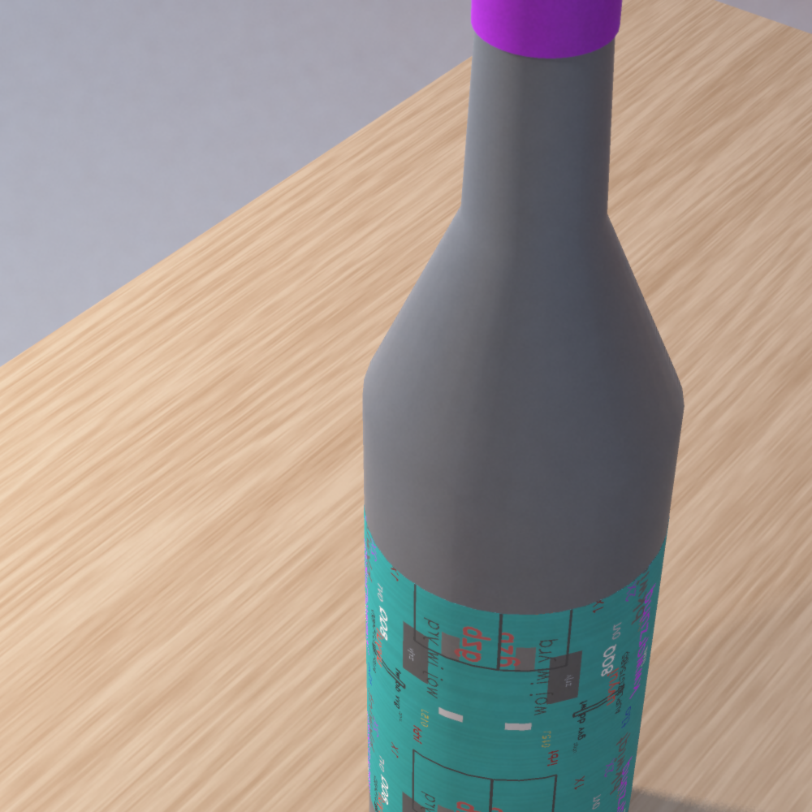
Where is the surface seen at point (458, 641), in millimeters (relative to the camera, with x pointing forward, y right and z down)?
(430, 13, 57)

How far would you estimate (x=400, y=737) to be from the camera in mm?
469

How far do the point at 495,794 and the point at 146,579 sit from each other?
0.209 meters

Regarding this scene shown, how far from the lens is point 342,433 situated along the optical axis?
693 millimetres

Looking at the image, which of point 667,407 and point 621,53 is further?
point 621,53

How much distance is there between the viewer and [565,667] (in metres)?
0.434

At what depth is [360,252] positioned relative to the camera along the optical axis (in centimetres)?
78.3

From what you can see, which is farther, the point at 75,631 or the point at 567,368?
the point at 75,631

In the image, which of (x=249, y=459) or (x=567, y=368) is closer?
(x=567, y=368)

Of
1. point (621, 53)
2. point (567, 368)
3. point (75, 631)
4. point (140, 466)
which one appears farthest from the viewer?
point (621, 53)

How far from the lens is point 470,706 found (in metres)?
0.444

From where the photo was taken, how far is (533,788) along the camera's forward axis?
463 millimetres

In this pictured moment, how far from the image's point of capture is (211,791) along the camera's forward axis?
0.565 metres

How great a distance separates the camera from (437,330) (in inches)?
15.53

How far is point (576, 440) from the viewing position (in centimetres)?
39.3

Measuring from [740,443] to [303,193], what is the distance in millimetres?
244

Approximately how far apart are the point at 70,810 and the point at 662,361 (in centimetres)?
25.9

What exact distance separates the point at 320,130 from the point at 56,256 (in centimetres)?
45.9

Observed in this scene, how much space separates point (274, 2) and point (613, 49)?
2.616 meters

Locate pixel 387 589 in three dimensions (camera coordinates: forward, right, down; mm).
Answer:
(439, -4, 45)

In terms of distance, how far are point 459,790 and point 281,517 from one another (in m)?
0.209

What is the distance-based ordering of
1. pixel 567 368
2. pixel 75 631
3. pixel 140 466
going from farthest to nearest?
pixel 140 466 > pixel 75 631 > pixel 567 368

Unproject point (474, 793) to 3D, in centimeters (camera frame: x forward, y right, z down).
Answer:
(46.6, 1.8, 10.1)
